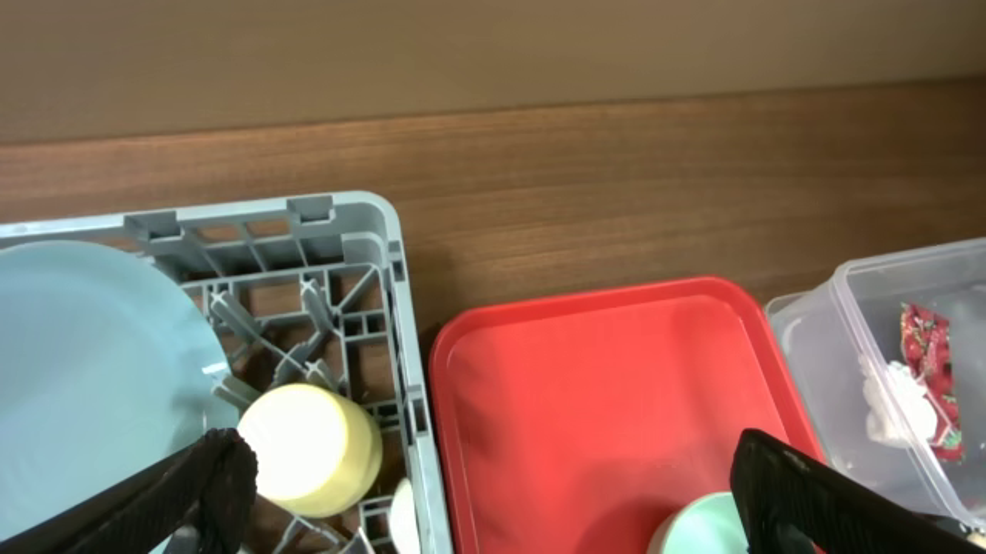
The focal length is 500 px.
For alignment with the pale blue plate at column 77, row 383, would you move the gripper left or right? Left, that's it.
Tool tip moves 24cm along its heading. Still short of the pale blue plate at column 77, row 383 afterwards? Write 1 for yes and 0 for no. 0
